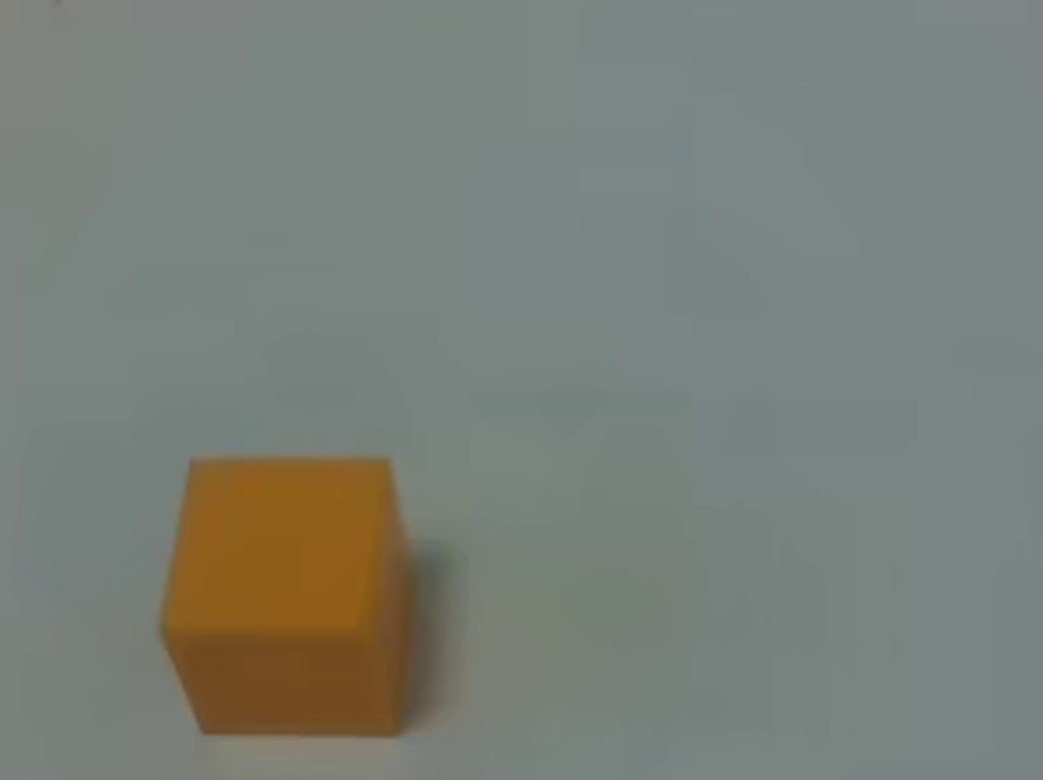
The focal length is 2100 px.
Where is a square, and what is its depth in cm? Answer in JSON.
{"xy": [295, 585], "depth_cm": 39.3}
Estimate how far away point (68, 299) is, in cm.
49.9
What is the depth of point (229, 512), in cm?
40.5
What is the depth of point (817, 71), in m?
0.522
